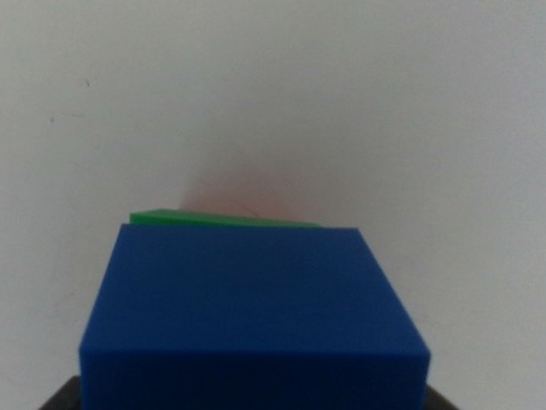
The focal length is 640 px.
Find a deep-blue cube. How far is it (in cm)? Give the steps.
Position in the image: (255, 355)
Endpoints: (81, 368), (427, 368)
Apparent size = 427 - 81 = 346 px
True size ≈ 5.4 cm
Distance = focal length · true size / apparent size = 640 · 5.4 / 346 = 10.0 cm
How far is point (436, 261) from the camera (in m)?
0.244
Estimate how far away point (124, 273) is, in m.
0.124
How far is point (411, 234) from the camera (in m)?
0.243
